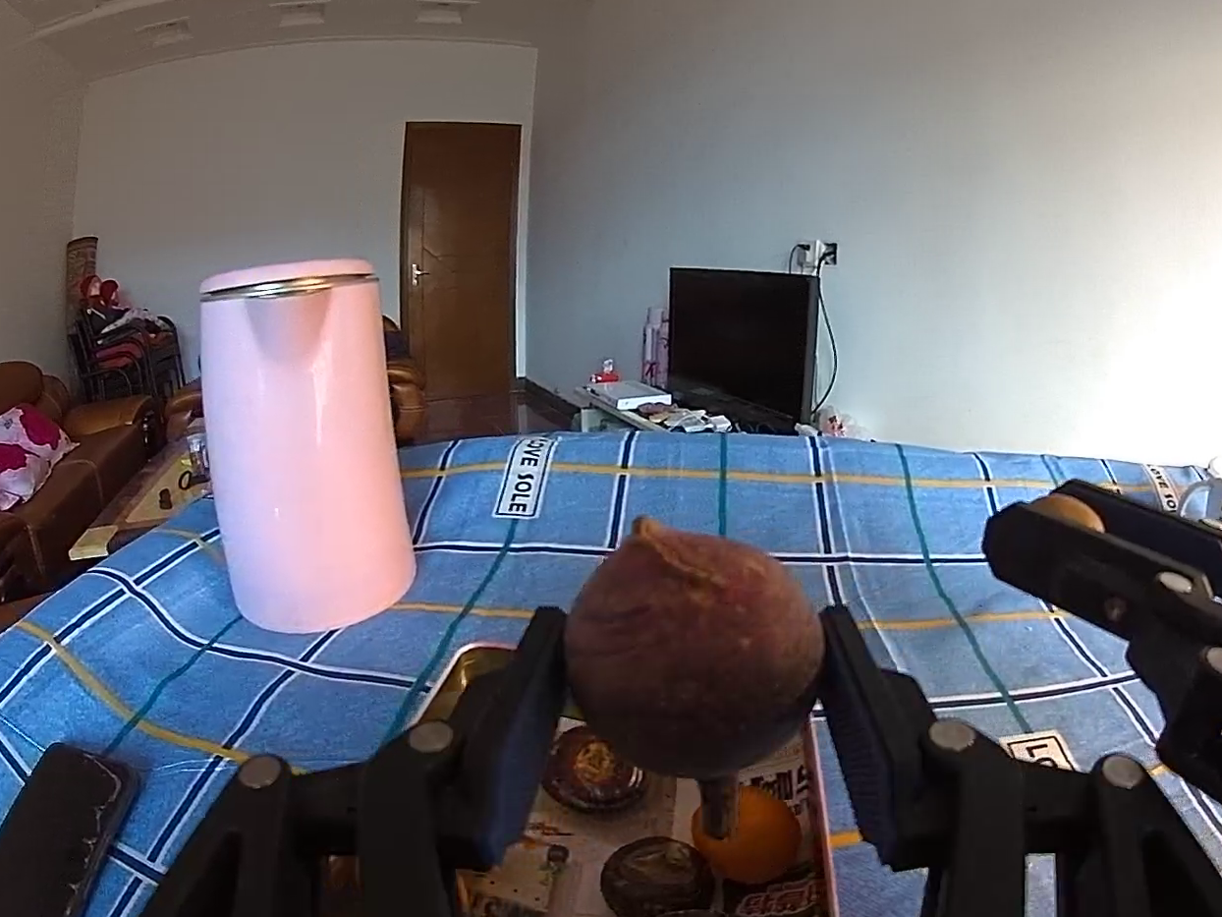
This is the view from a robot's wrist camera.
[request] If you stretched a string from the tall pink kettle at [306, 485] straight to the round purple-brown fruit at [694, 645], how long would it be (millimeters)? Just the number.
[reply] 295
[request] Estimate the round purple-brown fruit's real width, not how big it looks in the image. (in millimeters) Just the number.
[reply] 43
